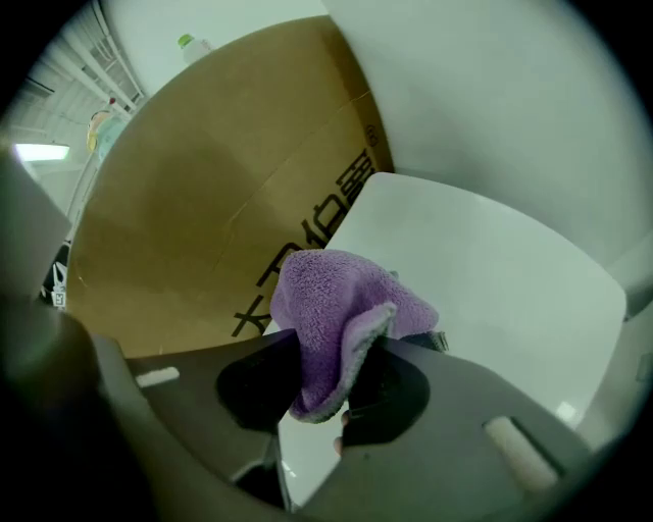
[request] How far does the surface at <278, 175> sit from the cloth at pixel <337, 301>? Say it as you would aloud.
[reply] fourteen centimetres
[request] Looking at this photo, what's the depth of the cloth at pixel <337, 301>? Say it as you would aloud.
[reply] eight centimetres
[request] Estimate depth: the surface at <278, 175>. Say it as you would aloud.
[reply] fifteen centimetres
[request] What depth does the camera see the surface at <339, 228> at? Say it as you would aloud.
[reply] twenty centimetres
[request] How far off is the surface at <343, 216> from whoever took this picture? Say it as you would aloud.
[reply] twenty-three centimetres
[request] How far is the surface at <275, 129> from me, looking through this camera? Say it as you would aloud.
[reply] twelve centimetres
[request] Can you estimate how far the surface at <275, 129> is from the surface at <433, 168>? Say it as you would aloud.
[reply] twenty centimetres
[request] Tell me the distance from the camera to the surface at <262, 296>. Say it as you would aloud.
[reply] twenty centimetres
